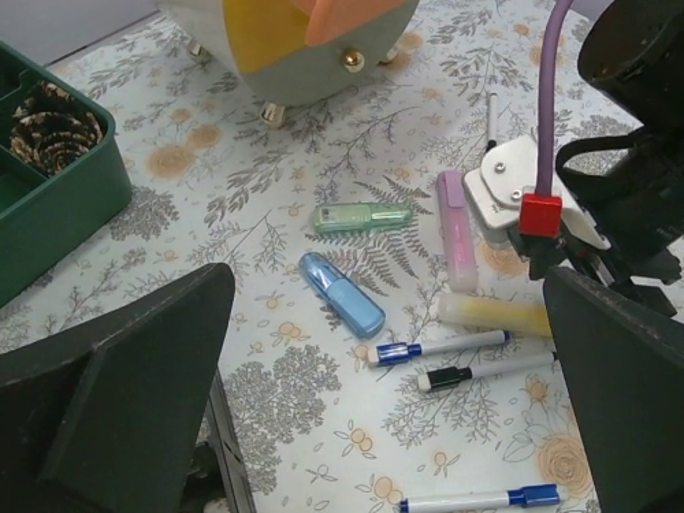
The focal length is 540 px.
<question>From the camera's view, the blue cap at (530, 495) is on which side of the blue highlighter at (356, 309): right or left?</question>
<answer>right</answer>
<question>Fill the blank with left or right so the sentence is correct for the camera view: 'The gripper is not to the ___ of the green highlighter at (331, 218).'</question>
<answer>left</answer>
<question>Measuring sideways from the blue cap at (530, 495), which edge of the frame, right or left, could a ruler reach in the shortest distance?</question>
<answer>right</answer>
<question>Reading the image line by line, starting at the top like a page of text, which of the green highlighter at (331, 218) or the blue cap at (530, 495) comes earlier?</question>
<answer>the green highlighter</answer>
